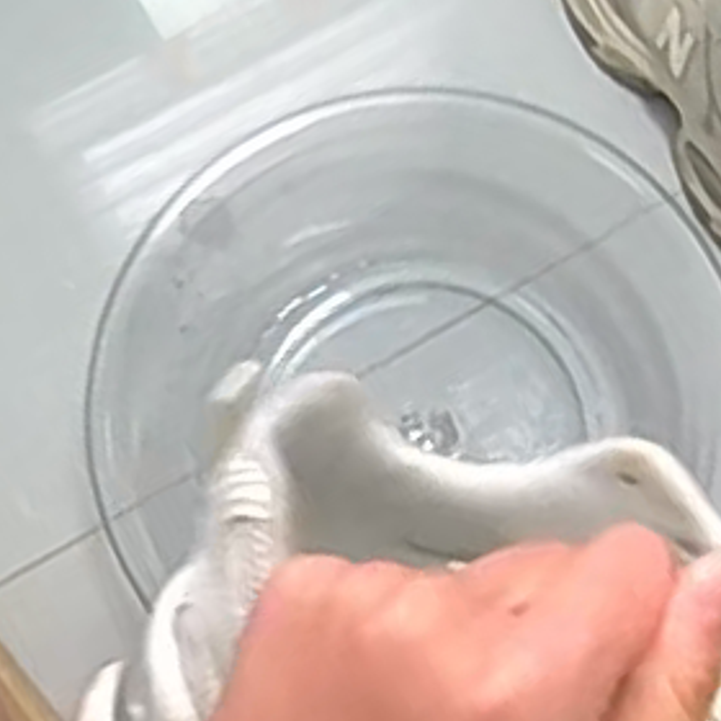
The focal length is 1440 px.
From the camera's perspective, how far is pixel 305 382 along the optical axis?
0.363m

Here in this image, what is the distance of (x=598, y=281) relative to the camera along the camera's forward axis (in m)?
0.820

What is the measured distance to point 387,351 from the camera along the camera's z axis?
83.1 cm

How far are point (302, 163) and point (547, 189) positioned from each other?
14.2cm

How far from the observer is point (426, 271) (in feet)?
2.741

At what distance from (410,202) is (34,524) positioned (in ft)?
0.924

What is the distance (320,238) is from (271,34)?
0.564ft

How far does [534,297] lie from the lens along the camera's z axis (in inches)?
32.63

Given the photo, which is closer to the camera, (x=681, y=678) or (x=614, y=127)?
(x=681, y=678)

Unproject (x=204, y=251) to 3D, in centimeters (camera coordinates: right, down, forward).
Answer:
(-8.8, -6.3, 82.6)

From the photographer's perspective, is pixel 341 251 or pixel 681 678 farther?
pixel 341 251

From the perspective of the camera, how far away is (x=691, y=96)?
0.792 m

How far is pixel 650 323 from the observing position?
31.93 inches

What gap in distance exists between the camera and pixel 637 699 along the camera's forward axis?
0.890 ft

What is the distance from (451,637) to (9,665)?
0.569 metres

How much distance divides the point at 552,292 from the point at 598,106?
125mm

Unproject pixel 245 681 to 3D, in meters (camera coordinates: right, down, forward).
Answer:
(-0.022, 0.063, 0.294)

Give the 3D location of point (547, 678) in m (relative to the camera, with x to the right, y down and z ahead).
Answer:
(0.033, 0.055, 0.251)

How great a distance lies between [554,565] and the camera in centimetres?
28.6

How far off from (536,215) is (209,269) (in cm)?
18.9
